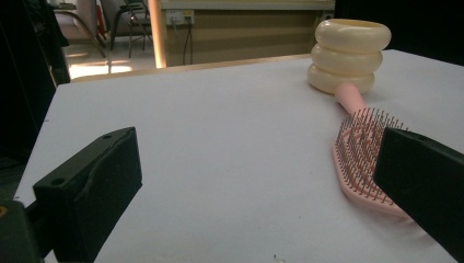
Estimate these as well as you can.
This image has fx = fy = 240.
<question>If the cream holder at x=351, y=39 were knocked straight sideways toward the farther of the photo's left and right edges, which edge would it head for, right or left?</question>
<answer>left</answer>
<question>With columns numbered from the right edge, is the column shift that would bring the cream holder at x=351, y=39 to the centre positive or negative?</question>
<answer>positive</answer>
